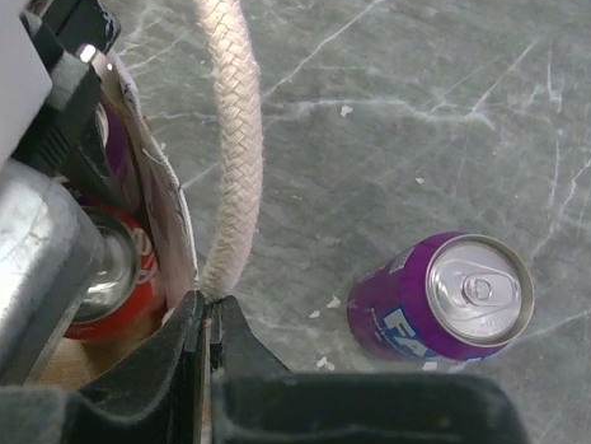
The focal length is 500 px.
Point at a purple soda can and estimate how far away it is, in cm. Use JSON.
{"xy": [453, 298], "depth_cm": 23.5}
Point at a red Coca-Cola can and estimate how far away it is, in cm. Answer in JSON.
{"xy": [122, 307], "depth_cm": 22.5}
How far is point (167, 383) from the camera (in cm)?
7.8
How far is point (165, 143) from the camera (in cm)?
36.4
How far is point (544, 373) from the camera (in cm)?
34.4
